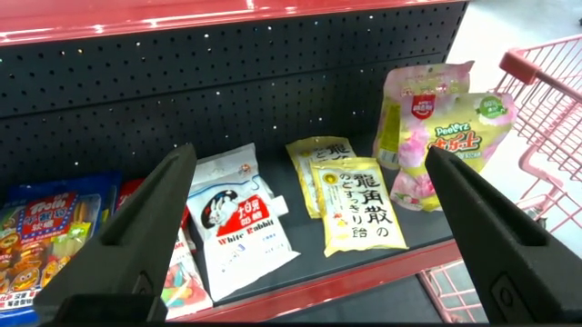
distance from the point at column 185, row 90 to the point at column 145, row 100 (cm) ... 6
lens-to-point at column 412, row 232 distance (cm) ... 50
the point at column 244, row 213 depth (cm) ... 47
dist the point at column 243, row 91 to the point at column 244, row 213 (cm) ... 22
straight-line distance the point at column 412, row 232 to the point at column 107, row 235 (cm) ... 50
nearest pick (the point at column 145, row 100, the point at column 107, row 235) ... point at column 107, row 235
